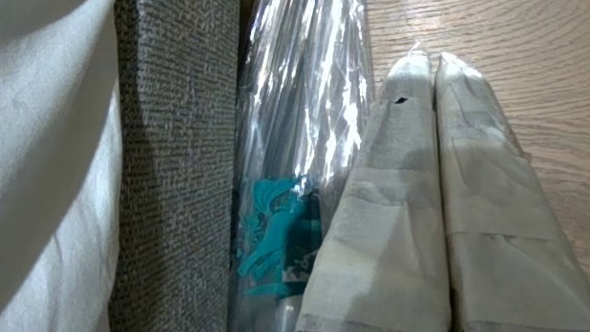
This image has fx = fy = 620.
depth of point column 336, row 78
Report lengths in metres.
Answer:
0.55
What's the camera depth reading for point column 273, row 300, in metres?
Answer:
0.53
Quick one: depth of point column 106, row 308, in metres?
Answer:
0.29
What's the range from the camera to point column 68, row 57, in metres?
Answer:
0.24
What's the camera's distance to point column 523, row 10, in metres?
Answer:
0.57
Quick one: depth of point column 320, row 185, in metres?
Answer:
0.52
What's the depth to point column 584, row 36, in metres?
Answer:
0.56
